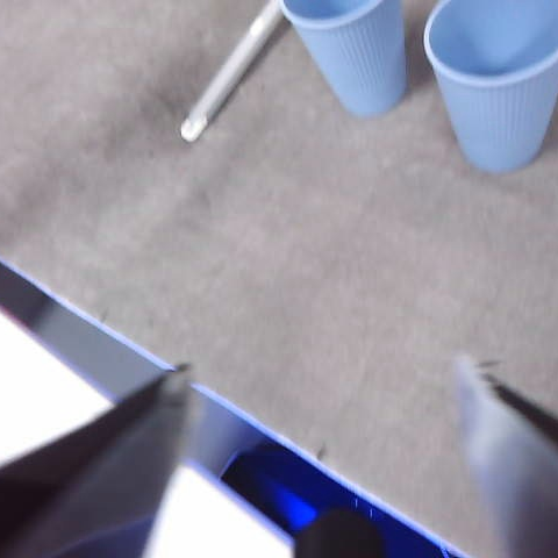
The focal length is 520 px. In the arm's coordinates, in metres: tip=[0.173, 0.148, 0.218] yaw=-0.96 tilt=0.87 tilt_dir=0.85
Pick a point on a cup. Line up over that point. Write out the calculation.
Cup: pixel (503, 87)
Where the gripper would land: (420, 473)
Offset right in the picture ≈ 0.068 m
Offset up in the picture ≈ 0.174 m
Picture right, in the arm's axes = (cos(yaw), sin(yaw)) = (cos(-0.96), sin(-0.96)) = (0.574, -0.819)
Picture up, in the arm's axes = (-sin(yaw), cos(yaw)) = (0.819, 0.574)
Move = offset right * picture right + offset up * picture up = 0.068 * (0.574, -0.819) + 0.174 * (0.819, 0.574) = (0.182, 0.044) m
Target = tip + move = (0.173, 0.148) + (0.182, 0.044) = (0.355, 0.192) m
Length of the move = sqrt(0.182^2 + 0.044^2) = 0.187 m
Lined up before moving (within 0.02 m)? 0.187 >= 0.02, so no
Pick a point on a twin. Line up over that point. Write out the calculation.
Twin: pixel (355, 52)
Where the gripper would land: (420, 473)
Offset right in the picture ≈ -0.017 m
Offset up in the picture ≈ 0.257 m
Picture right, in the arm's axes = (cos(yaw), sin(yaw)) = (cos(-0.96), sin(-0.96)) = (0.574, -0.819)
Picture up, in the arm's axes = (-sin(yaw), cos(yaw)) = (0.819, 0.574)
Move = offset right * picture right + offset up * picture up = -0.017 * (0.574, -0.819) + 0.257 * (0.819, 0.574) = (0.201, 0.161) m
Target = tip + move = (0.173, 0.148) + (0.201, 0.161) = (0.374, 0.309) m
Length of the move = sqrt(0.201^2 + 0.161^2) = 0.258 m
Lined up before moving (within 0.02 m)? 0.258 >= 0.02, so no
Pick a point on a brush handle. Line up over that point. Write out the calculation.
Brush handle: pixel (229, 76)
Where the gripper would land: (420, 473)
Offset right in the picture ≈ -0.148 m
Offset up in the picture ≈ 0.344 m
Picture right, in the arm's axes = (cos(yaw), sin(yaw)) = (cos(-0.96), sin(-0.96)) = (0.574, -0.819)
Picture up, in the arm's axes = (-sin(yaw), cos(yaw)) = (0.819, 0.574)
Move = offset right * picture right + offset up * picture up = -0.148 * (0.574, -0.819) + 0.344 * (0.819, 0.574) = (0.197, 0.319) m
Target = tip + move = (0.173, 0.148) + (0.197, 0.319) = (0.370, 0.467) m
Length of the move = sqrt(0.197^2 + 0.319^2) = 0.375 m
Lined up before moving (within 0.02 m)? 0.375 >= 0.02, so no
